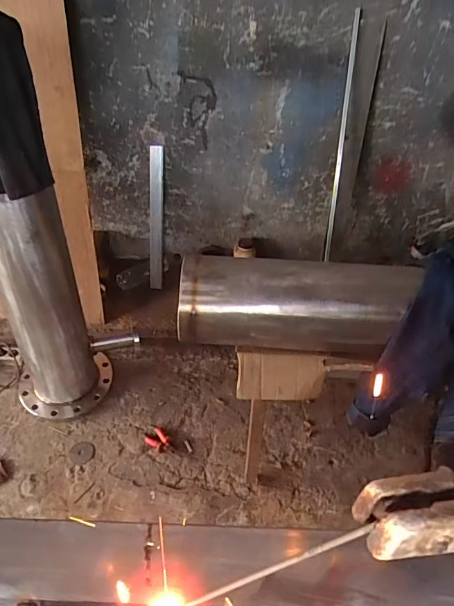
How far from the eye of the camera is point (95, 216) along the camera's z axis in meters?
2.003

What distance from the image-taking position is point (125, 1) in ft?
4.694

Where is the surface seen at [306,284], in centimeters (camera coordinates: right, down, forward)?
(18.1, -4.2, 102.0)

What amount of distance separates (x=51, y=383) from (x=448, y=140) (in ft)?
5.722

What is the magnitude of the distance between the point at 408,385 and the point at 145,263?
144.6cm

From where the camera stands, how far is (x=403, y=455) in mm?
1417

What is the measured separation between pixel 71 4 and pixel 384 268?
4.466ft

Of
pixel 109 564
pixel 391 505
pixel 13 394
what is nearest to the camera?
pixel 391 505

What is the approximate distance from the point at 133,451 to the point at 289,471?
501mm

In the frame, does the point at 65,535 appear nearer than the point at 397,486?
No

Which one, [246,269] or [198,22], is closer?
[246,269]

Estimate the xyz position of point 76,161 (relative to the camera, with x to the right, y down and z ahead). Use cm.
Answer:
(-52.0, -48.9, 147.0)

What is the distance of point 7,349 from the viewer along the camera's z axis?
64.79 inches

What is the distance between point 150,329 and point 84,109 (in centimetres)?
91.5

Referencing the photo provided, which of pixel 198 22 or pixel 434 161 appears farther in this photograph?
pixel 434 161

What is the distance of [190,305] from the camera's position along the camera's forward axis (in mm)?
1036

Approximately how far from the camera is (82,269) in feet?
5.582

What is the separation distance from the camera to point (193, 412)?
1.532 meters

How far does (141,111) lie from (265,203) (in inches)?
26.03

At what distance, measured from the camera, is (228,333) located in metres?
1.034

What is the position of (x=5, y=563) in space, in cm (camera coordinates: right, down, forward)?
(-14.1, 16.6, 26.8)

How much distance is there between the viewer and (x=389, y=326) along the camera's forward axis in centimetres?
103.6

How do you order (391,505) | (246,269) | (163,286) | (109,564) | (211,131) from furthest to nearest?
1. (163,286)
2. (211,131)
3. (246,269)
4. (109,564)
5. (391,505)
